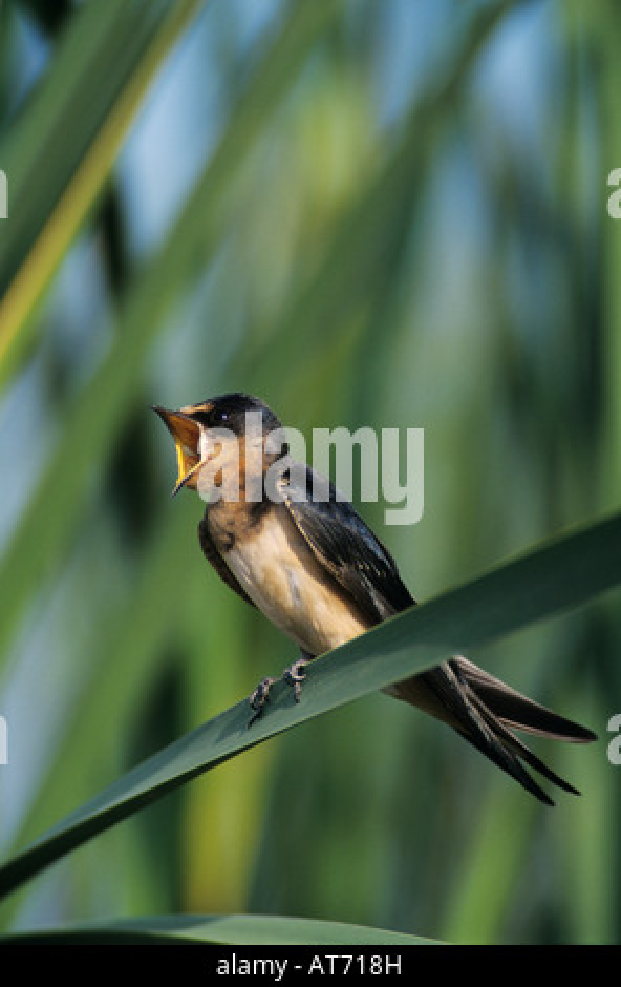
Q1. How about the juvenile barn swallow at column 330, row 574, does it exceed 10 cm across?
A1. No

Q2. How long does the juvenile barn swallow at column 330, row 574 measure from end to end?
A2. Best guess, 14.5 cm.

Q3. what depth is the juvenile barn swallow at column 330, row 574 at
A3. 44.2 cm, roughly.

